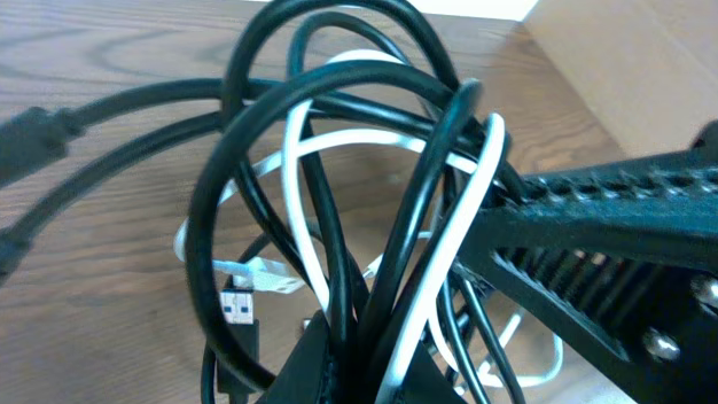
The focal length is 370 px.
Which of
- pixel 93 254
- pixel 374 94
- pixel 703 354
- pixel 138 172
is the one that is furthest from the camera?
pixel 374 94

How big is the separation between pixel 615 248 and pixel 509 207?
0.090 ft

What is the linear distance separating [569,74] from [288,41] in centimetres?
59.6

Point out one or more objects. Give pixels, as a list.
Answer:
- cables (457, 230)

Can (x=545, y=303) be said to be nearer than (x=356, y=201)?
Yes

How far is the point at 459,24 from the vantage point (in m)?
0.694

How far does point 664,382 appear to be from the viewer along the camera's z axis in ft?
0.306

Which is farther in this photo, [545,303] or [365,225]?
[365,225]

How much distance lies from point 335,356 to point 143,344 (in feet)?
0.816

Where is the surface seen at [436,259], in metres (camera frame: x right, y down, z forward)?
(0.016, 0.012, 0.076)

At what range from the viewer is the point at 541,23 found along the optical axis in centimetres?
78.1

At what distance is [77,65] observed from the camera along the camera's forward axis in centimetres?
35.1

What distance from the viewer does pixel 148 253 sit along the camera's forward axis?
0.296 metres

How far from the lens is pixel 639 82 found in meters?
0.663

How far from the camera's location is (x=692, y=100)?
0.609m

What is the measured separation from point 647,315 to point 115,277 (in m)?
0.318

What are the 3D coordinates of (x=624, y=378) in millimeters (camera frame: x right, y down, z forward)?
(72, 48, 100)

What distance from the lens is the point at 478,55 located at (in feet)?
2.182
